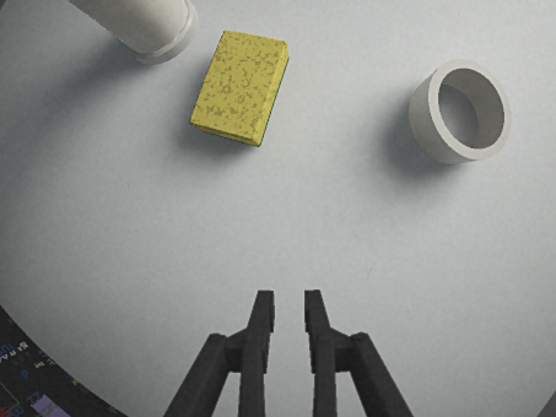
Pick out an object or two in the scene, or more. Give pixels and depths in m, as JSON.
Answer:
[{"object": "sponge", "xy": [241, 87], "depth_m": 0.224}]

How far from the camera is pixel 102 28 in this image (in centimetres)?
26.8

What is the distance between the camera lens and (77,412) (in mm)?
282

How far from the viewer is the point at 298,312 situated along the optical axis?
0.270 meters

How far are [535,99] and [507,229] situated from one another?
170mm

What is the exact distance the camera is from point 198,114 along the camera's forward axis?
0.229 metres

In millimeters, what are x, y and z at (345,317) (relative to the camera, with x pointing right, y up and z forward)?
(66, -110, 266)

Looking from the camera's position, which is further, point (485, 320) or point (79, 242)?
point (79, 242)

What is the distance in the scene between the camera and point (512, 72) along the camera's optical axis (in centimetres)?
22.8

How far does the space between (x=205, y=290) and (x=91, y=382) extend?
0.277 meters

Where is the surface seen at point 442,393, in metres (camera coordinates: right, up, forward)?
(0.201, -0.241, 0.264)

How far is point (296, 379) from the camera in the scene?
276mm

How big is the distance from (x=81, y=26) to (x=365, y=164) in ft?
1.368

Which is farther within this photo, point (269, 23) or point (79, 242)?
point (79, 242)

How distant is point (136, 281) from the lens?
11.16 inches

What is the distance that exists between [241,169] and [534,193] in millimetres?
339

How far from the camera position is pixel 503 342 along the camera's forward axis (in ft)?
0.830
